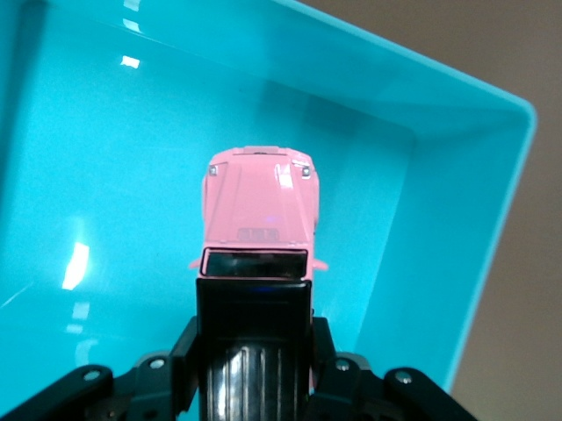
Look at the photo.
Comparing the turquoise bin at (457, 264) with the pink jeep toy at (259, 220), the object at greater depth is the turquoise bin.
The camera's distance to the spot at pixel (274, 381) comes out to 0.129 metres.
The range from the camera to the spot at pixel (162, 241) is 0.260 metres.
From where the picture was taken, the spot at pixel (483, 91) is about 0.206 metres away.
The z-distance from the camera to the spot at pixel (152, 92) is 0.244 metres.
Relative to the camera, the spot at pixel (390, 399) sits at a depth of 0.104 metres.
The z-distance from the camera to the spot at pixel (317, 139) is 0.282 metres.
